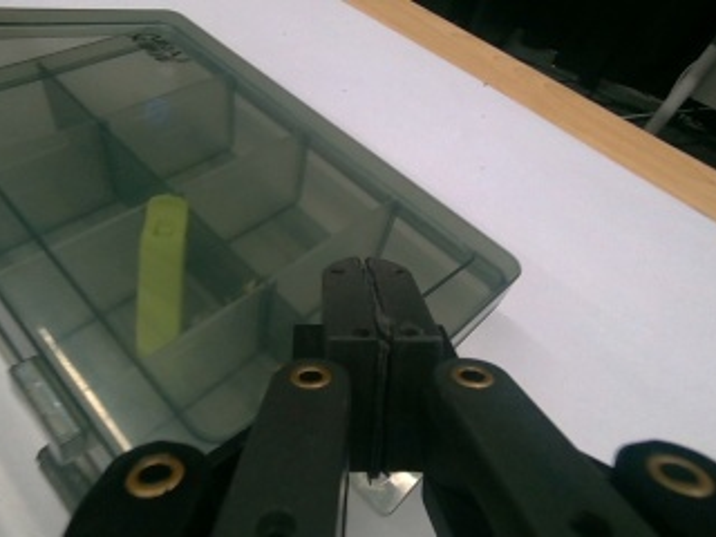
Input: what is distance of the lid at (x=72, y=177) to the camera
Give it in inches.
Output: 7
Input: What is the Euclidean distance between the lid at (x=72, y=177) and the spot at pixel (x=455, y=27) in inches?
Output: 14
Input: What is the depth value of the spot at pixel (x=66, y=466) in inches?
Output: 4
Input: how far away is the spot at pixel (x=16, y=88) from the camera in this shot
Give it in inches.
Output: 7
